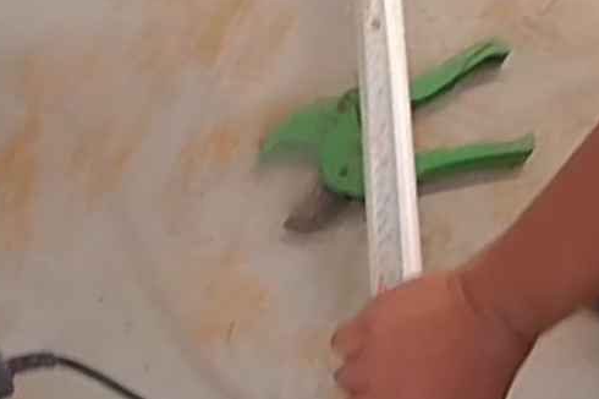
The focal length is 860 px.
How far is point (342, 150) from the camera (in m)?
0.63
